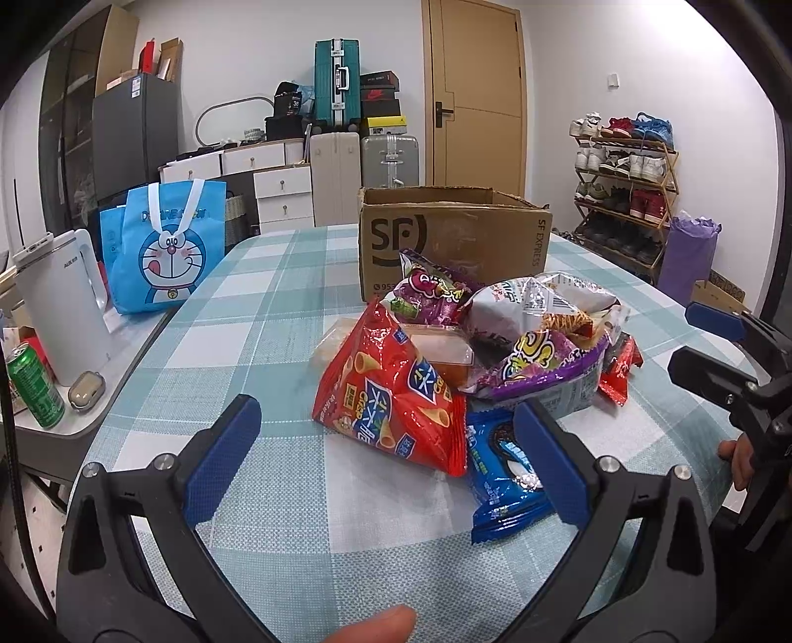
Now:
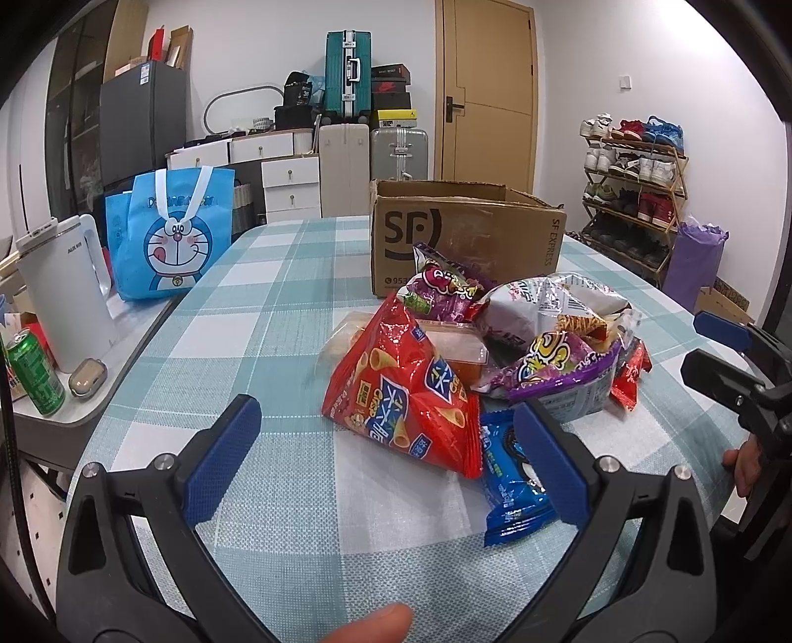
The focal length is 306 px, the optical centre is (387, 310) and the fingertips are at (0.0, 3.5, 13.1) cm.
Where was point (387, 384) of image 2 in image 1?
[371, 386]
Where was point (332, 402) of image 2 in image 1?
[322, 406]
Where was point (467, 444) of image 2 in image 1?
[452, 444]
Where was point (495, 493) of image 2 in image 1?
[482, 491]
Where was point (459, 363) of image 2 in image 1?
[445, 365]
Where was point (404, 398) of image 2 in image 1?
[388, 400]
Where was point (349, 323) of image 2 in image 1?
[337, 329]
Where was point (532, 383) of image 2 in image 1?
[515, 381]
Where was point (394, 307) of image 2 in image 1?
[376, 312]
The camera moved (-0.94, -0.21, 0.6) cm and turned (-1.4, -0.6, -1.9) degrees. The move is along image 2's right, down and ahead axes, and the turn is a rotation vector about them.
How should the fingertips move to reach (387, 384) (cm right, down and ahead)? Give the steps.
Same point in image 1: (371, 386)
Lens distortion: small
Without the rotation = (371, 386) rotated by (1.4, 0.6, 1.9) degrees = (372, 378)
Disparity in x = 372 − 387 = -15 px
Pixels from centre = 372 − 387 = -15 px
Depth = (focal length × move right − pixels from centre × move ahead) ÷ disparity = (306 × (-0.94) − (-15) × 0.6) ÷ (-15) = (-287.64 − (-9)) ÷ (-15) = -278.64 ÷ (-15) = 18.6 cm
Right of the camera = (x − centre x) × depth ÷ focal length = (387 − 387) × 18.6 ÷ 306 = 0.0 cm
Down from the camera = (y − centre y) × depth ÷ focal length = (384 − 310) × 18.6 ÷ 306 = 4.5 cm
Offset = (right, down, depth) − fingertips = (0.0, 4.5, 18.6) − (0.0, 3.5, 13.1) = (0.0, 1.0, 5.5) cm
Is that point where the fingertips would close? no
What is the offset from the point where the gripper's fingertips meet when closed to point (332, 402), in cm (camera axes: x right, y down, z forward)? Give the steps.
Same point in image 1: (322, 406)
Lens distortion: too large to triangulate
Depth by eye ≈ 21.5 cm
Right of the camera ≈ -4.0 cm
Down from the camera ≈ 6.7 cm
Offset = (right, down, depth) − fingertips = (-4.0, 6.7, 21.5) − (0.0, 3.5, 13.1) = (-4.0, 3.2, 8.4) cm
Is that point where the fingertips would close? no
